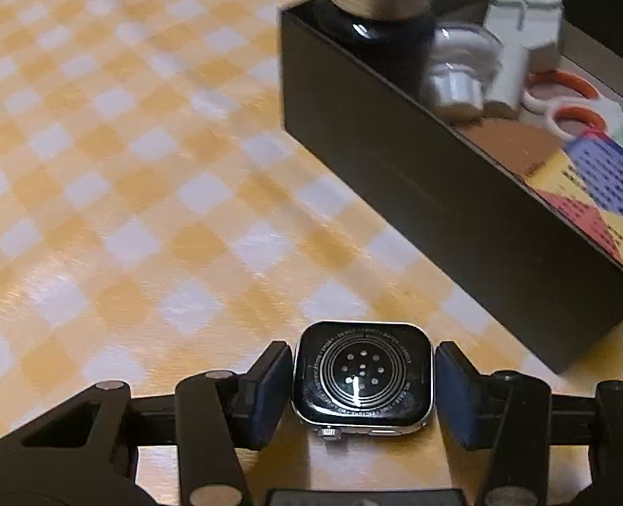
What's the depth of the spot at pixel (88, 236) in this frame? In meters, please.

0.196 meters

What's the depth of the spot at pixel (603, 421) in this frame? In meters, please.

0.078 meters

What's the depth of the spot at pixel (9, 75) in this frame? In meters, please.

0.237 meters

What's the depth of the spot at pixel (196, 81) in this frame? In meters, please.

0.246 meters

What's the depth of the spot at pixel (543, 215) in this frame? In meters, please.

0.135 meters

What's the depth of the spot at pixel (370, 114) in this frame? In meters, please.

0.176 meters

